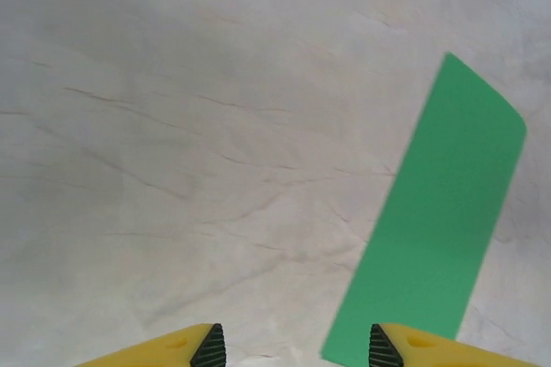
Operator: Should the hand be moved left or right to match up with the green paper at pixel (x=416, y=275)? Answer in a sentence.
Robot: I'm going with right.
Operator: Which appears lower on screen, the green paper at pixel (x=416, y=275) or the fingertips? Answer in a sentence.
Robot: In the image, the fingertips appear lower than the green paper at pixel (x=416, y=275).
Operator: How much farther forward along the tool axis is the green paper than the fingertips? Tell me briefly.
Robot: About 0.109 metres.
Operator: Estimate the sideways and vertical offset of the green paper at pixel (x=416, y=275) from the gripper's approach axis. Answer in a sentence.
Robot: Move the gripper 0.072 metres to the right and 0.061 metres down.
